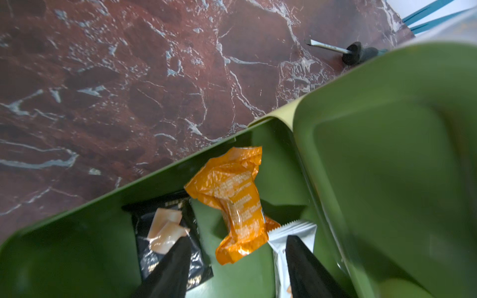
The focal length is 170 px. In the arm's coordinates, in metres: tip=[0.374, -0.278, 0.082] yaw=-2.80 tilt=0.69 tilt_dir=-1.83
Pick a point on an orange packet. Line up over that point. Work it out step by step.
Orange packet: pixel (222, 186)
Where the gripper would land: (209, 214)
Gap right in the image ~ 0.004 m
Gap up in the image ~ 0.025 m
Image right, in the arm's axes = (cos(yaw), sin(yaw)) = (cos(-2.80), sin(-2.80)) = (-0.942, -0.335)
Image up, in the arm's axes = (-sin(yaw), cos(yaw)) = (0.335, -0.942)
Move = gap right * image right + gap up * image up = 0.004 * (-0.942, -0.335) + 0.025 * (0.335, -0.942) = (0.005, -0.025) m
Goal = tip + move = (0.374, -0.278) + (0.005, -0.025) = (0.379, -0.303) m
Distance to move = sqrt(0.005**2 + (-0.025)**2) = 0.025 m
Lined up already (within 0.02 m)? 0.025 >= 0.02, so no
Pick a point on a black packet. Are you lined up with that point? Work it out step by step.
Black packet: pixel (174, 201)
Where the gripper would land: (209, 214)
Gap right in the image ~ -0.030 m
Gap up in the image ~ 0.016 m
Image right, in the arm's axes = (cos(yaw), sin(yaw)) = (cos(-2.80), sin(-2.80)) = (-0.942, -0.335)
Image up, in the arm's axes = (-sin(yaw), cos(yaw)) = (0.335, -0.942)
Move = gap right * image right + gap up * image up = -0.030 * (-0.942, -0.335) + 0.016 * (0.335, -0.942) = (0.034, -0.005) m
Goal = tip + move = (0.374, -0.278) + (0.034, -0.005) = (0.408, -0.283) m
Distance to move = sqrt(0.034**2 + (-0.005)**2) = 0.034 m
Lined up (within 0.02 m)? 0.034 >= 0.02, so no
